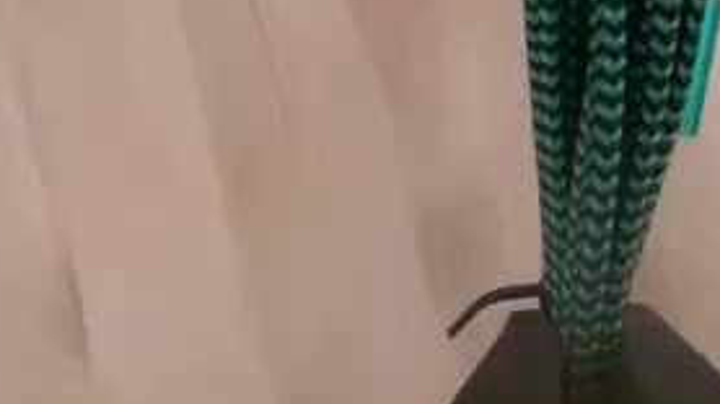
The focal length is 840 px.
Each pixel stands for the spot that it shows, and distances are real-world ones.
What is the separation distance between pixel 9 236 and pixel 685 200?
6.88 inches

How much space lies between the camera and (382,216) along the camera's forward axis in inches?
7.90

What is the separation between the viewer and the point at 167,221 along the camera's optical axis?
0.728ft

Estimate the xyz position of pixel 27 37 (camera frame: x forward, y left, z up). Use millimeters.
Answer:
(244, 89, 45)

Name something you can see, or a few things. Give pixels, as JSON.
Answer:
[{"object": "green-and-black braided USB cable", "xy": [607, 19]}]

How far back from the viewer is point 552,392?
0.077 metres

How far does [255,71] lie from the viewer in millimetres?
218

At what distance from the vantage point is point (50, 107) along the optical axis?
239 millimetres

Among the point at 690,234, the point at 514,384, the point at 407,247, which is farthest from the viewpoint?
the point at 407,247

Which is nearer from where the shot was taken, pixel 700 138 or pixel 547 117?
pixel 547 117

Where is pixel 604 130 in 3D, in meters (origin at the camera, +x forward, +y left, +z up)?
(0.088, -0.026, 0.008)

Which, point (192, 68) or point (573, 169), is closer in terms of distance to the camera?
point (573, 169)

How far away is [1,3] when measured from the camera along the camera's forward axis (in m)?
0.249

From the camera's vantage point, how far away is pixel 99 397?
22.3 centimetres

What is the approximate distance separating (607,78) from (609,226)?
0.053 feet

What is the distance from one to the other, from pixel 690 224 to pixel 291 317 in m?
0.096

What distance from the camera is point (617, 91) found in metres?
0.086

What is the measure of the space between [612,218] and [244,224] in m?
0.136
